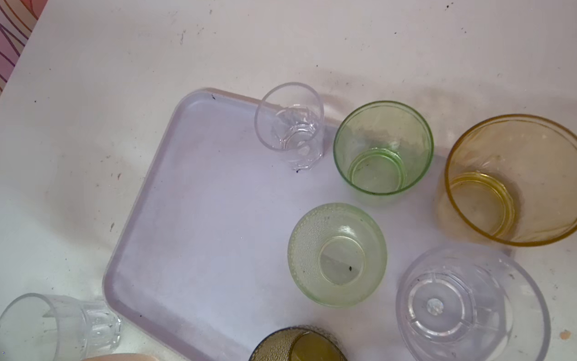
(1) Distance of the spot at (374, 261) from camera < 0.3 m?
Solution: yep
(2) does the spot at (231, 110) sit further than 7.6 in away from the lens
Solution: yep
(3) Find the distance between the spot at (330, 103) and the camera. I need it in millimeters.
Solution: approximately 359 mm
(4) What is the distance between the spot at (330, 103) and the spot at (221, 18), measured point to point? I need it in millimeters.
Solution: approximately 200 mm
